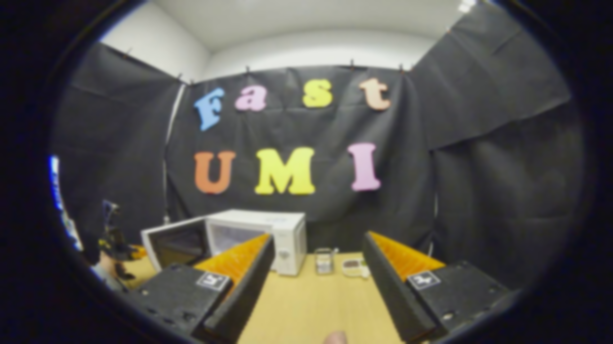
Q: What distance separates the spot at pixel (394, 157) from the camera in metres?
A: ~0.972 metres.
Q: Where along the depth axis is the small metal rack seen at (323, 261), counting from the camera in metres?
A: ~0.637 metres.
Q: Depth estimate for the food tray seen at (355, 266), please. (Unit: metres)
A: ~0.626 metres.
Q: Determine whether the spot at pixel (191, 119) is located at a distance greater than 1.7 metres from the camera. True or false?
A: False.
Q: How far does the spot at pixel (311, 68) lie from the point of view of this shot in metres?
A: ~1.094 metres.
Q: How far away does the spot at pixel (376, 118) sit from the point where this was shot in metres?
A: ~1.009 metres.
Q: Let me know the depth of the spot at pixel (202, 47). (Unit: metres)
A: ~1.546 metres.
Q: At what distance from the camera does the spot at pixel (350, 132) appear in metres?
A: ~1.017 metres.
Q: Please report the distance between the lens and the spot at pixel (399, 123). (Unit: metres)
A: ~0.978 metres.
